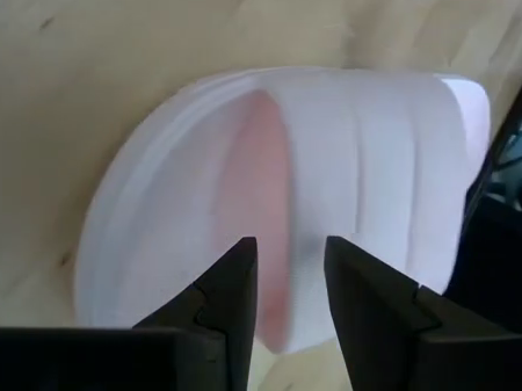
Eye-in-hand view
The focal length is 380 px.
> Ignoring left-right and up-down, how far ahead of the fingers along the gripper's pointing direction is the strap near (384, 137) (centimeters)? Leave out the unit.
1.9
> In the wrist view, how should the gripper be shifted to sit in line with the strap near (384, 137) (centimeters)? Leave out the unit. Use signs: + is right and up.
(3.3, 3.0)
